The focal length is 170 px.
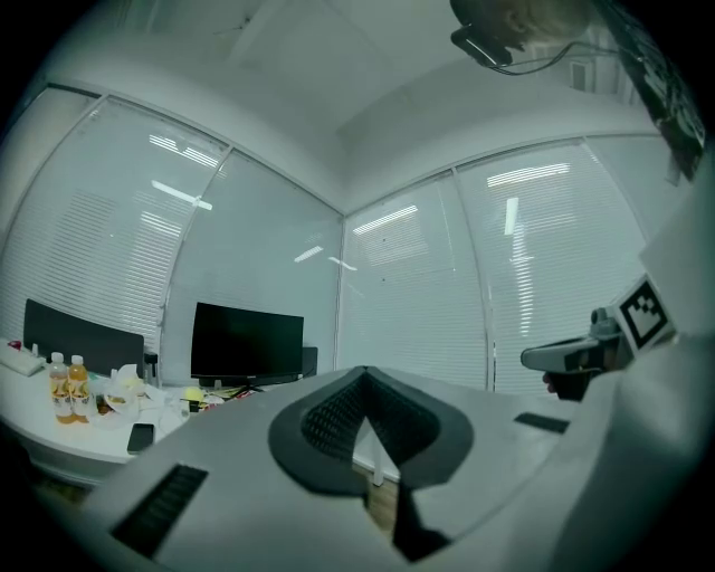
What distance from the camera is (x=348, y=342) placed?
1.41m

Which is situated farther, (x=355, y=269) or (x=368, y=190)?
(x=368, y=190)

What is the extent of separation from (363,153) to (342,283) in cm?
179.9

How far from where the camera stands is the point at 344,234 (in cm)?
176.4

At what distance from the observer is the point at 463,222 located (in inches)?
39.74

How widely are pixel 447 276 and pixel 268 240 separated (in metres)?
1.27

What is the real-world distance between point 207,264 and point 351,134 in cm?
274.8

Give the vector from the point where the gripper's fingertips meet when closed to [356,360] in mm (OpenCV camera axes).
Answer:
(-28, 552, 1195)

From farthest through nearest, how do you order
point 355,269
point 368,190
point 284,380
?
1. point 368,190
2. point 355,269
3. point 284,380

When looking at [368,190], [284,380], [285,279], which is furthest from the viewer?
[368,190]

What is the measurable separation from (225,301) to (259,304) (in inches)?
8.87

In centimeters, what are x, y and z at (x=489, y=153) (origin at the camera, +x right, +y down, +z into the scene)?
(101.0, -102.8, 90.6)

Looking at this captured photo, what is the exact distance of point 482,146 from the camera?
3.205 feet

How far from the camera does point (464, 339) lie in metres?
0.87

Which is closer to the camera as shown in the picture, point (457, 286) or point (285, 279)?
point (457, 286)

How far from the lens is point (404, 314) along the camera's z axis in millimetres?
1144

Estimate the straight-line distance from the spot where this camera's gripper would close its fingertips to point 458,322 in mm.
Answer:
1006

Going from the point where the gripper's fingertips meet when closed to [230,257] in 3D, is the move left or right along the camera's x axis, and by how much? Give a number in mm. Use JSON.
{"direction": "left", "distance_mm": 826}

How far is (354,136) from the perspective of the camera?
218.5cm

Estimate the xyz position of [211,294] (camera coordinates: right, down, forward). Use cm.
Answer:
(-86.7, 4.9, 80.6)

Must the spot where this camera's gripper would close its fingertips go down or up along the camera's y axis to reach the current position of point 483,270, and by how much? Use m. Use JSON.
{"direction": "up", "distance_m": 0.144}

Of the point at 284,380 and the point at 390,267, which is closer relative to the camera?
the point at 284,380

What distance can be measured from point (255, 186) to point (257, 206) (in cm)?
18.2

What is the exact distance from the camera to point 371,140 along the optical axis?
1902mm

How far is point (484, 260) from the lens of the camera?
88.5 centimetres

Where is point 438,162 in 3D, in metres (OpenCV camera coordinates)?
(0.701, -1.098, 1.220)

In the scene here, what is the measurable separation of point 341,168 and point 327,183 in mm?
464
